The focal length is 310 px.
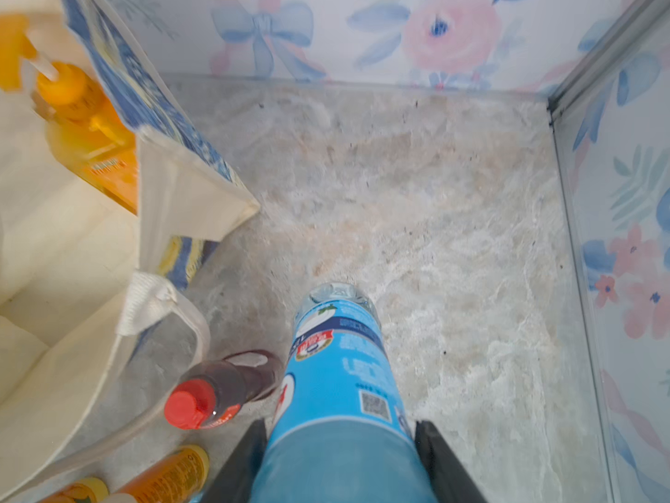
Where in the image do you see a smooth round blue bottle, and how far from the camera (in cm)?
[338,364], 10.6 cm

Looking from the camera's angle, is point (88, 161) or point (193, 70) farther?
point (193, 70)

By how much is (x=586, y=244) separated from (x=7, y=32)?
2.300 ft

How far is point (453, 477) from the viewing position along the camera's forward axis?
66mm

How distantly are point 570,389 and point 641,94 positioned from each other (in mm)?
390

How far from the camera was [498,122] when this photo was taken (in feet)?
1.672

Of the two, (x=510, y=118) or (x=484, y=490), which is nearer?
(x=484, y=490)

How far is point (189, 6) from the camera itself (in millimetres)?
450

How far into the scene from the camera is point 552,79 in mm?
516

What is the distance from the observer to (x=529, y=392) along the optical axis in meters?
0.401

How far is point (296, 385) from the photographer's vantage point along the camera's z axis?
0.101 metres

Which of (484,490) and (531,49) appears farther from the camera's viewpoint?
(531,49)

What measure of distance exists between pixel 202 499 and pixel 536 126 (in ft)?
2.047

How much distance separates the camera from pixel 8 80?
228 mm

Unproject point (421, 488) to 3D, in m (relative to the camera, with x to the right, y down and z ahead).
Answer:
(0.020, 0.052, 0.070)

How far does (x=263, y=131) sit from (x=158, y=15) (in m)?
0.198

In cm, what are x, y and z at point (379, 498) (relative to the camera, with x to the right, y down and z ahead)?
(1.0, 4.9, 6.4)

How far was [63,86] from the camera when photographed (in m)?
0.257
